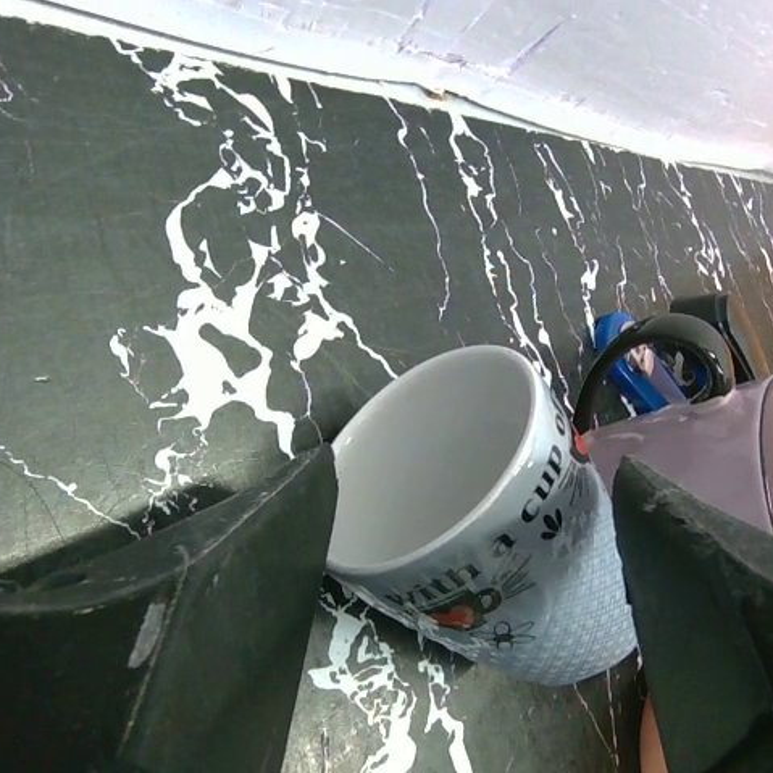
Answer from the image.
Give me the width of the mug located at column 475, row 534, please. [centimetres] No need to be exact. Digits only. -> 6
How long is the mug located at column 475, row 534 please (centimetres)? No need to be exact. Digits only. -> 9
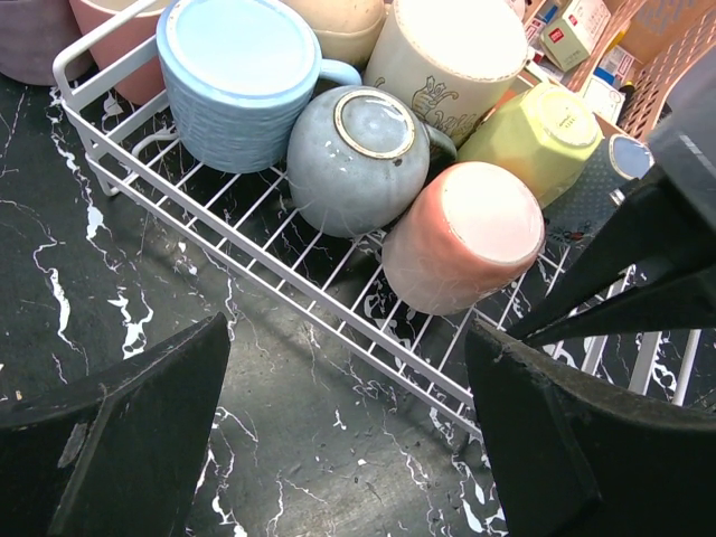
Give me the width of the lighter pink cup located at column 468, row 237, please. [centimetres] No need to be exact. Digits only. -> 8
How long is the lighter pink cup located at column 468, row 237 please (centimetres)? No need to be exact. Digits only. -> 11
